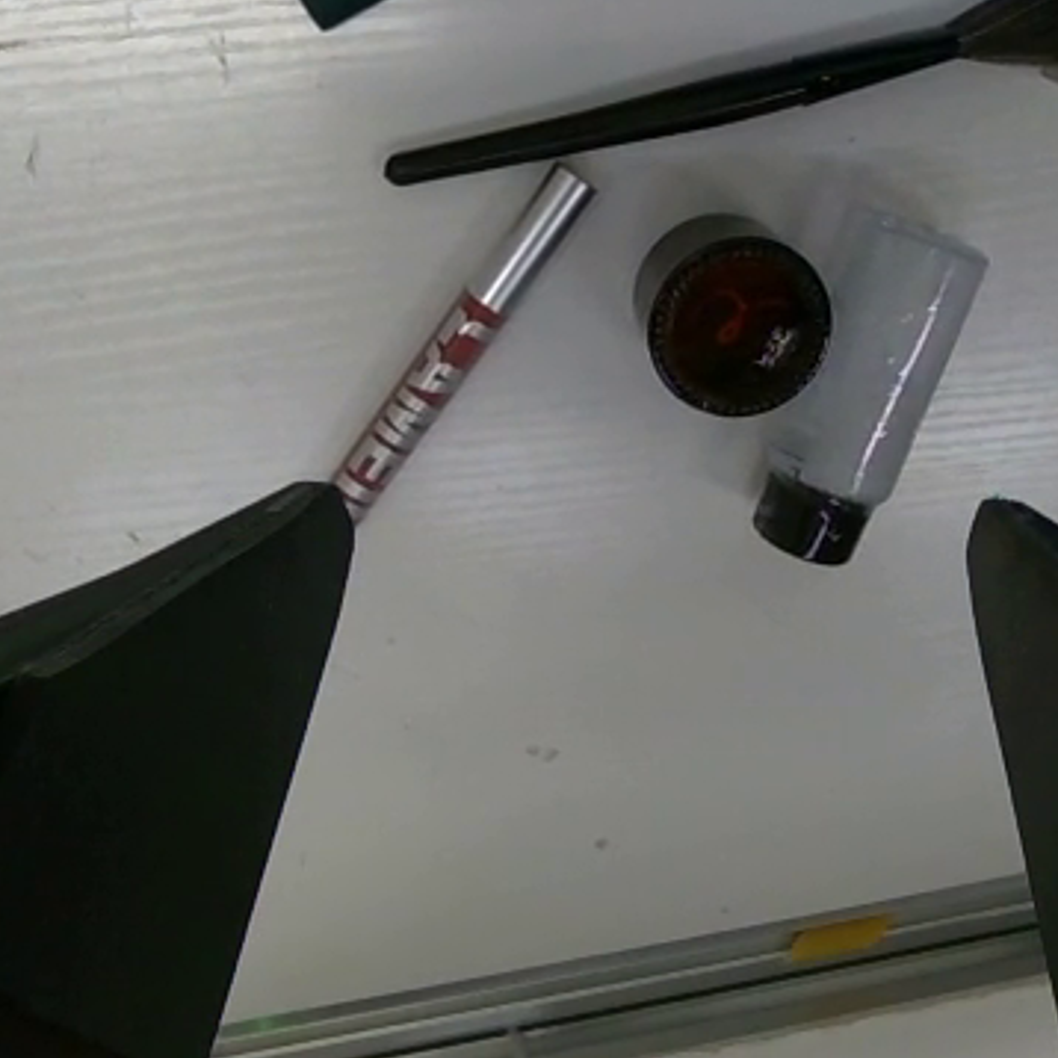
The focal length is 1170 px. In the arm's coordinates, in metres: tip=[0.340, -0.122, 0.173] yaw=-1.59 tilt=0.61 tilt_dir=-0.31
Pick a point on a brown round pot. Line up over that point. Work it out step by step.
Brown round pot: at (737, 317)
Going straight down, the gripper lands at: (553, 269)
Error right in the image ≈ 0.041 m
Error up in the image ≈ -0.007 m
Image right, in the arm's axes = (cos(yaw), sin(yaw)) = (cos(-1.59), sin(-1.59)) = (-0.019, -1.000)
Image up, in the arm's axes = (-sin(yaw), cos(yaw)) = (1.000, -0.019)
Move = error right × image right + error up × image up = 0.041 × (-0.019, -1.000) + (-0.007) × (1.000, -0.019) = (-0.008, -0.041) m
Goal = tip + move = (0.340, -0.122) + (-0.008, -0.041) = (0.332, -0.163) m
Distance to move = √((-0.008)² + (-0.041)²) = 0.042 m
Lined up before moving (within 0.02 m)? 0.042 ≥ 0.02, so no
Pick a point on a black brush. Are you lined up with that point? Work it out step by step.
Black brush: at (728, 93)
Going straight down, the gripper lands at: (553, 269)
Error right in the image ≈ 0.042 m
Error up in the image ≈ 0.045 m
Image right, in the arm's axes = (cos(yaw), sin(yaw)) = (cos(-1.59), sin(-1.59)) = (-0.019, -1.000)
Image up, in the arm's axes = (-sin(yaw), cos(yaw)) = (1.000, -0.019)
Move = error right × image right + error up × image up = 0.042 × (-0.019, -1.000) + 0.045 × (1.000, -0.019) = (0.044, -0.043) m
Goal = tip + move = (0.340, -0.122) + (0.044, -0.043) = (0.384, -0.165) m
Distance to move = √(0.044² + (-0.043)²) = 0.062 m
Lined up (within 0.02 m)? 0.062 ≥ 0.02, so no
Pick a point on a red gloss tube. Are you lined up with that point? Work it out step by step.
Red gloss tube: at (456, 347)
Going straight down, the gripper lands at: (553, 269)
Error right in the image ≈ -0.026 m
Error up in the image ≈ -0.016 m
Image right, in the arm's axes = (cos(yaw), sin(yaw)) = (cos(-1.59), sin(-1.59)) = (-0.019, -1.000)
Image up, in the arm's axes = (-sin(yaw), cos(yaw)) = (1.000, -0.019)
Move = error right × image right + error up × image up = -0.026 × (-0.019, -1.000) + (-0.016) × (1.000, -0.019) = (-0.016, 0.026) m
Goal = tip + move = (0.340, -0.122) + (-0.016, 0.026) = (0.324, -0.096) m
Distance to move = √((-0.016)² + 0.026²) = 0.031 m
Lined up (within 0.02 m)? 0.031 ≥ 0.02, so no
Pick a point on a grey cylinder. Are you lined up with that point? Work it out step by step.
Grey cylinder: at (870, 391)
Going straight down, the gripper lands at: (553, 269)
Error right in the image ≈ 0.077 m
Error up in the image ≈ -0.028 m
Image right, in the arm's axes = (cos(yaw), sin(yaw)) = (cos(-1.59), sin(-1.59)) = (-0.019, -1.000)
Image up, in the arm's axes = (-sin(yaw), cos(yaw)) = (1.000, -0.019)
Move = error right × image right + error up × image up = 0.077 × (-0.019, -1.000) + (-0.028) × (1.000, -0.019) = (-0.029, -0.076) m
Goal = tip + move = (0.340, -0.122) + (-0.029, -0.076) = (0.311, -0.198) m
Distance to move = √((-0.029)² + (-0.076)²) = 0.081 m
Lined up (within 0.02 m)? 0.081 ≥ 0.02, so no
